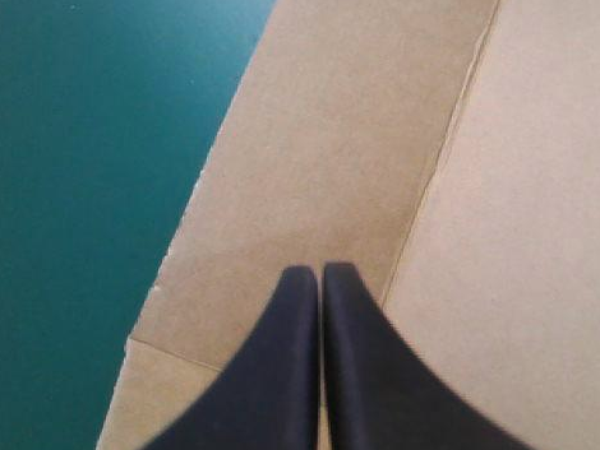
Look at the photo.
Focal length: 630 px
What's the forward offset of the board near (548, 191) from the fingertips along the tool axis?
Around 5.8 inches forward.
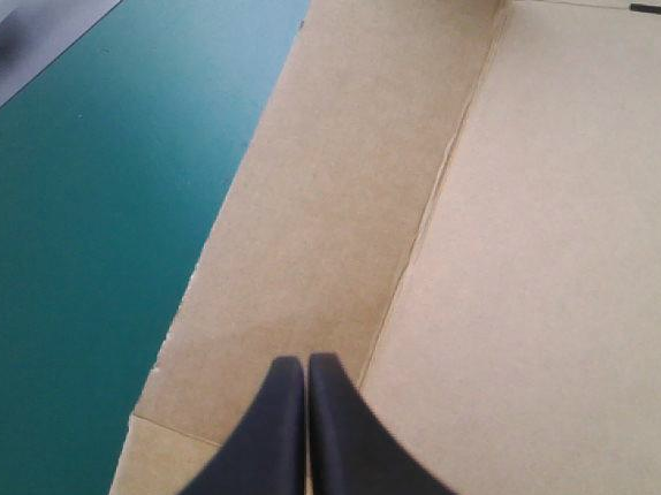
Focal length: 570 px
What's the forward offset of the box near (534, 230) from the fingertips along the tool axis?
Around 6.3 inches forward.
